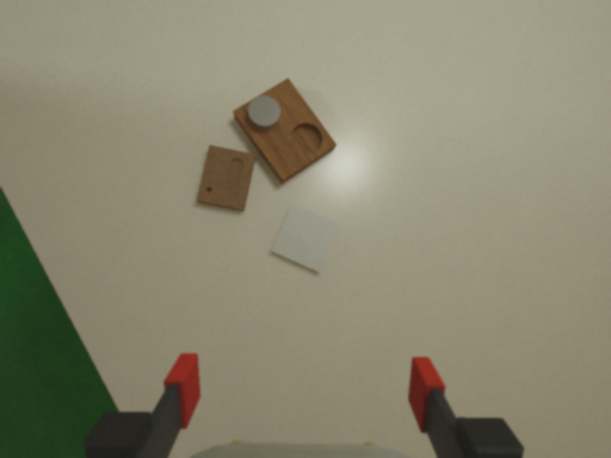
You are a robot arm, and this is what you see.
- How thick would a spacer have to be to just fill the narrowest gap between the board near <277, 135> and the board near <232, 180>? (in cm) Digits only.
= 0.6
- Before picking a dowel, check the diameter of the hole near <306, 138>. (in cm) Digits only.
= 3.5
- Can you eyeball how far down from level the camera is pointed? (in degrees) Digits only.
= 80
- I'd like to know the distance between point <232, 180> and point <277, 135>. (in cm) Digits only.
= 7.0
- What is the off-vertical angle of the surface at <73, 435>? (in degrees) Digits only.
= 0
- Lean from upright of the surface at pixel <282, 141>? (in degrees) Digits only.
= 90
